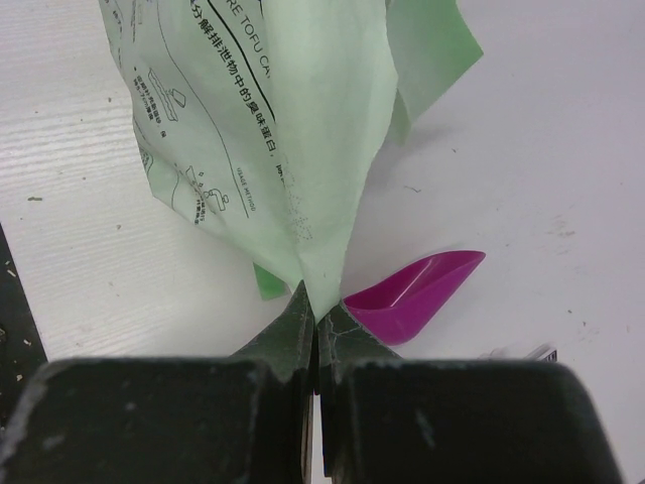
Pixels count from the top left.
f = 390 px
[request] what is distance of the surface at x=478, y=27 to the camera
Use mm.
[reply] ~379 millimeters
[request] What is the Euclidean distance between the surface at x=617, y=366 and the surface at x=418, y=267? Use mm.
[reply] ~268 millimeters
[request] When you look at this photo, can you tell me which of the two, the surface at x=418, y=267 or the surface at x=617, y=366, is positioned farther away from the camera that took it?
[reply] The surface at x=617, y=366
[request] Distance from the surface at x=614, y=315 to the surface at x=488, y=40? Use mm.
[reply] ~313 millimeters
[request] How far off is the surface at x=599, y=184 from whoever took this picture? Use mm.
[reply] ~414 millimeters
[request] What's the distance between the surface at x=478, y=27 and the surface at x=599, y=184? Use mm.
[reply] ~207 millimeters
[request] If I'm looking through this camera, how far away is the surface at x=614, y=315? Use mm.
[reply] ~412 millimeters
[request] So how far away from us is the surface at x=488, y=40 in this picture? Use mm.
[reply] ~382 millimeters
